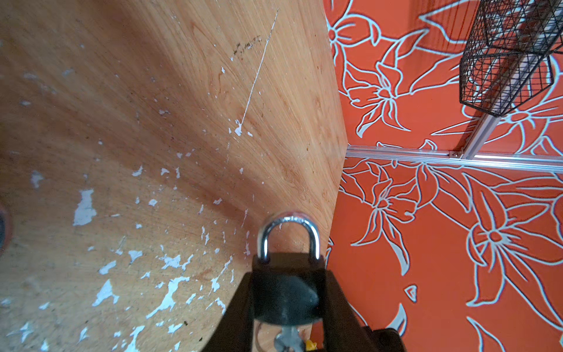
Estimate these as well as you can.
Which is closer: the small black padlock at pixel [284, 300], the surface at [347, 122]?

The small black padlock at pixel [284, 300].

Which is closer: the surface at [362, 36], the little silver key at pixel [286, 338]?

The little silver key at pixel [286, 338].

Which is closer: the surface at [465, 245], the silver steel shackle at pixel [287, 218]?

The silver steel shackle at pixel [287, 218].

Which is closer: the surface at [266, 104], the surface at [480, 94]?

The surface at [266, 104].

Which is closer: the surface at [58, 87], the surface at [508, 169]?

The surface at [58, 87].

